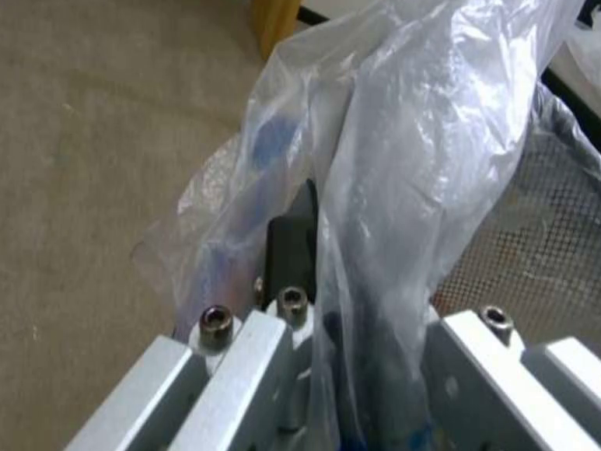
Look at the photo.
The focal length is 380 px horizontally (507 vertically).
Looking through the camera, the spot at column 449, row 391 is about 8.5 cm away.
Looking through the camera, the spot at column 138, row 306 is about 60.7 cm away.
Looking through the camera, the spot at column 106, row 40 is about 96.1 cm away.
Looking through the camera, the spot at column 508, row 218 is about 19.3 cm away.
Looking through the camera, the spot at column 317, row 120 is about 12.6 cm away.
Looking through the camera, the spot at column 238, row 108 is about 105.2 cm away.
